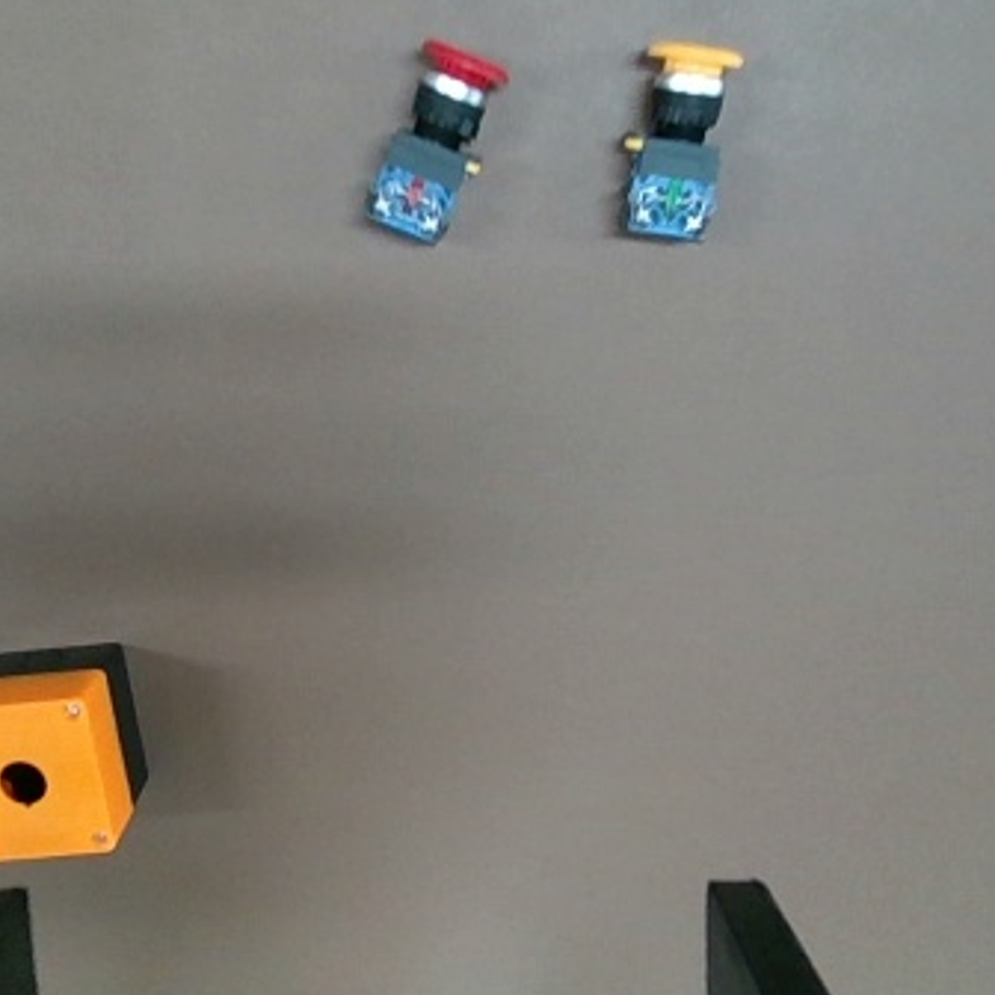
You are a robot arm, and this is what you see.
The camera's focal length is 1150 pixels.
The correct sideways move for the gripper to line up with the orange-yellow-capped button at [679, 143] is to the right.
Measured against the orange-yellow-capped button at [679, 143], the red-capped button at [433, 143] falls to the left in the image.
